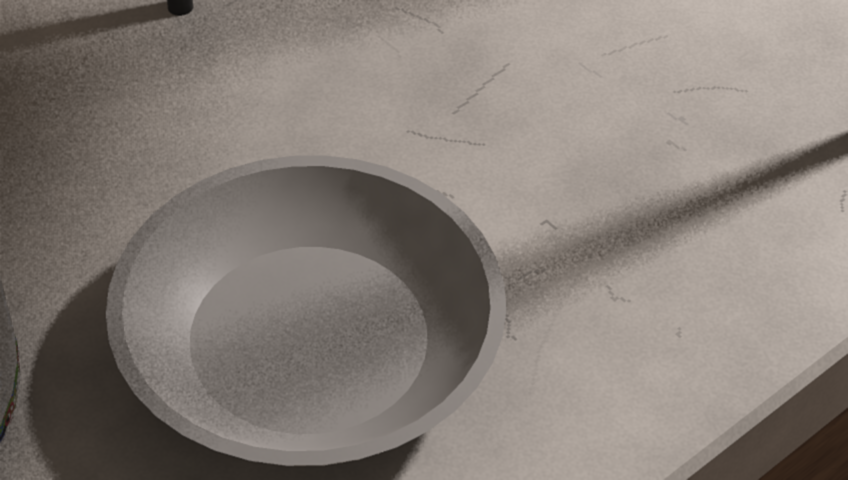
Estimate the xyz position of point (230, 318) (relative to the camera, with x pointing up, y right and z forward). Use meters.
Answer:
(-0.015, -0.038, 0.331)

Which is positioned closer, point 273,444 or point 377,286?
point 273,444

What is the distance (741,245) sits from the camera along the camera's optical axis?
0.35 meters

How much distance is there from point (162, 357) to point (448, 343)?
0.05 meters

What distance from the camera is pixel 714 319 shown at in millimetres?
339

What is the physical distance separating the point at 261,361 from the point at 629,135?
0.10 meters

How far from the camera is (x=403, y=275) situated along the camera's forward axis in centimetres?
33.9

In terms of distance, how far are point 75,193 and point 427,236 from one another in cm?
7.7

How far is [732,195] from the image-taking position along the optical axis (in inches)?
14.25

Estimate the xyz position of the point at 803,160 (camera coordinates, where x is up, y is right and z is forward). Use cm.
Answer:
(1.7, 8.3, 36.9)

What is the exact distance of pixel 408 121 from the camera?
374mm

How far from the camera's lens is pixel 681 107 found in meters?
0.38

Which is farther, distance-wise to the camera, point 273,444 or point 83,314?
point 83,314

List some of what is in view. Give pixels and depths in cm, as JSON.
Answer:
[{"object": "bowl", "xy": [306, 310], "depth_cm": 33.3}]

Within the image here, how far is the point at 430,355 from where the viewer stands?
326mm

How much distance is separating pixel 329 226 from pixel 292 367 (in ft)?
0.11

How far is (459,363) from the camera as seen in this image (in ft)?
1.04

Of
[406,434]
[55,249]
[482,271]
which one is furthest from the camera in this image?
[55,249]
